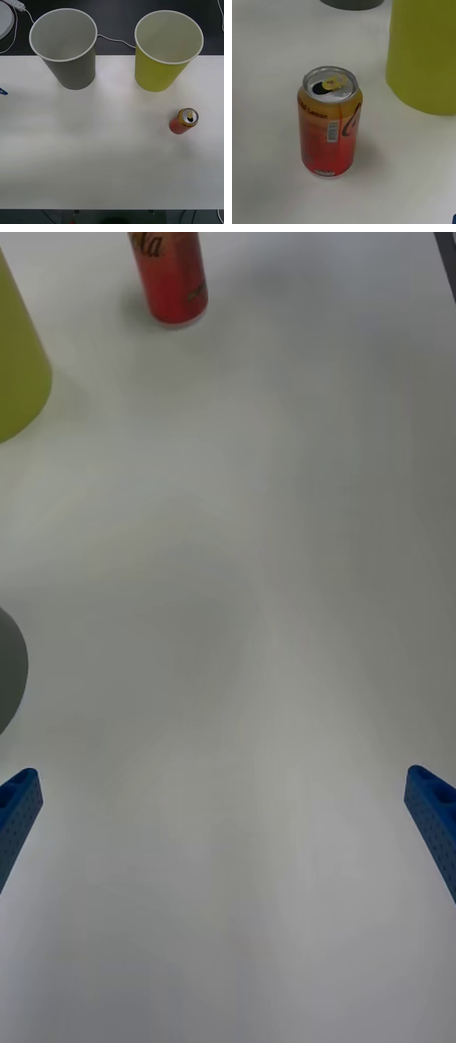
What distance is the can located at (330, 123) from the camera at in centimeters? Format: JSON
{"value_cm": 30.1}
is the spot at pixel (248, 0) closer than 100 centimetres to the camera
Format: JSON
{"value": true}
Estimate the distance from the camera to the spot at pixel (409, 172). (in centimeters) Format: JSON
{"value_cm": 38.9}
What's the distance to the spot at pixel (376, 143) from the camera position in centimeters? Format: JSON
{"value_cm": 42.0}
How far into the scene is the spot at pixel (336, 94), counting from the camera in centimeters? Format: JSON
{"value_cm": 29.8}
